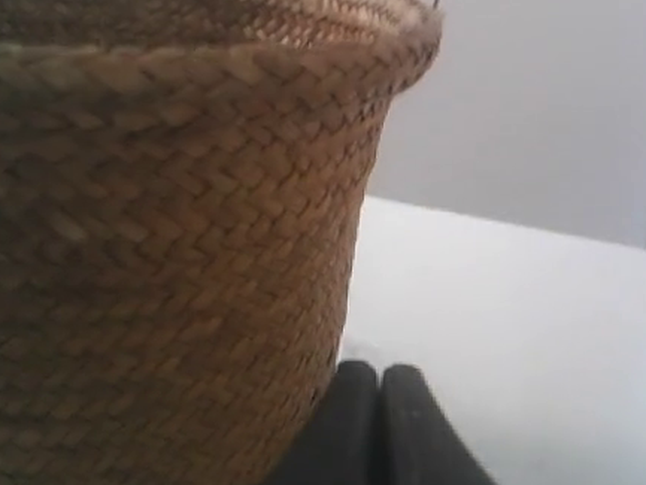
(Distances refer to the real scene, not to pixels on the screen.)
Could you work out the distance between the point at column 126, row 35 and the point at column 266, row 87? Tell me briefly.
About 0.246m apart.
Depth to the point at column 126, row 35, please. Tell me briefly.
0.396m, roughly.
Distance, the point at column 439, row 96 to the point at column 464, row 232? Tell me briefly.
The distance is about 0.374m.
